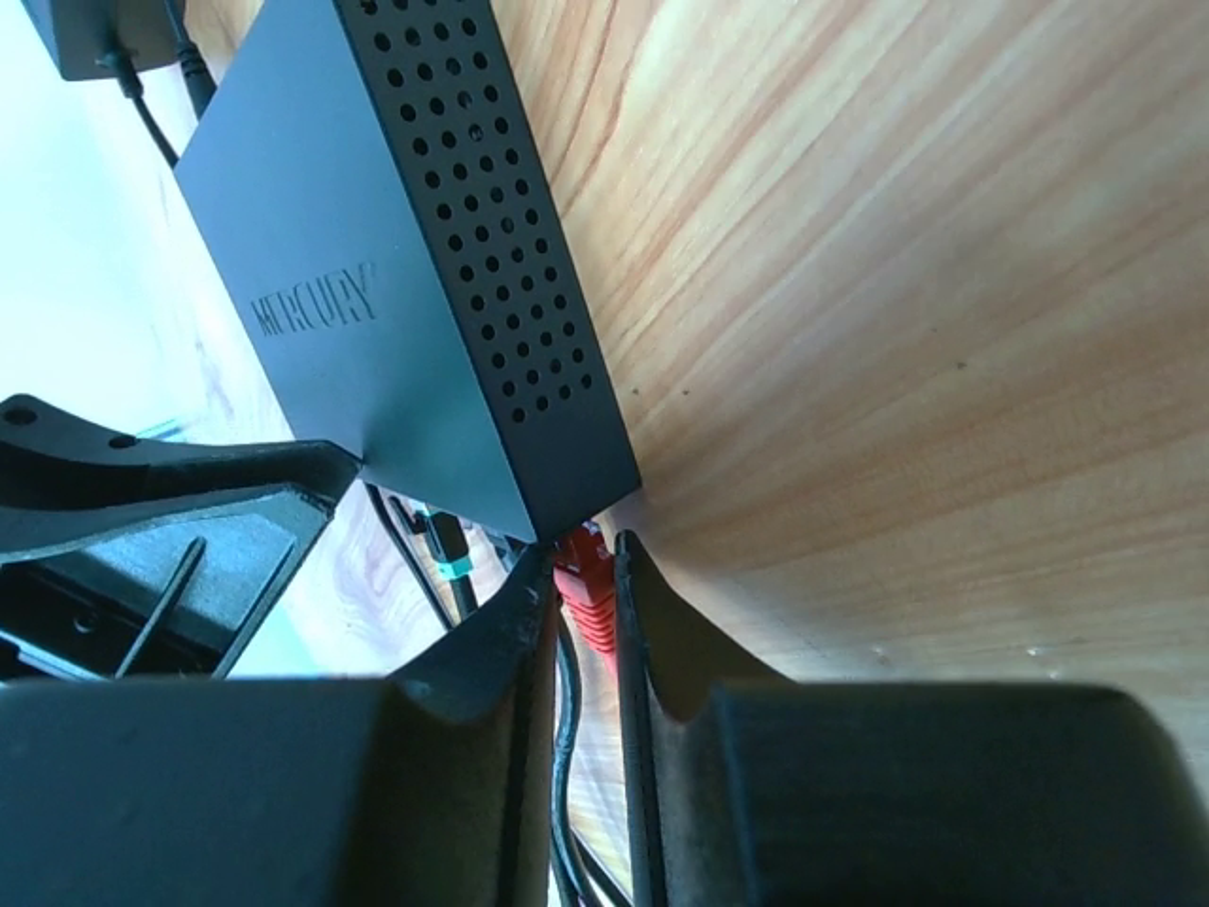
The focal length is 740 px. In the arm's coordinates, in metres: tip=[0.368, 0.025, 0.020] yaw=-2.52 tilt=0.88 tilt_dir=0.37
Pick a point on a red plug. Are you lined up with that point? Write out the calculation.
Red plug: at (590, 577)
Going straight down, the gripper lands at: (626, 528)
Offset right in the picture: about 0.005 m, after correcting for the viewing angle (in raw pixels, the point is left of the landing spot)
Offset up in the picture: about 0.000 m
Picture right, in the arm's axes = (cos(yaw), sin(yaw)) = (cos(-2.52), sin(-2.52)) = (-0.813, -0.582)
Picture up, in the arm's axes = (-sin(yaw), cos(yaw)) = (0.582, -0.813)
Move = offset right * picture right + offset up * picture up = 0.005 * (-0.813, -0.582) + 0.000 * (0.582, -0.813) = (-0.004, -0.003) m
New position = tip + move = (0.368, 0.025) + (-0.004, -0.003) = (0.364, 0.022) m
Distance to move = sqrt((-0.004)^2 + (-0.003)^2) = 0.005 m
Lined up (within 0.02 m)? 0.005 < 0.02, so yes
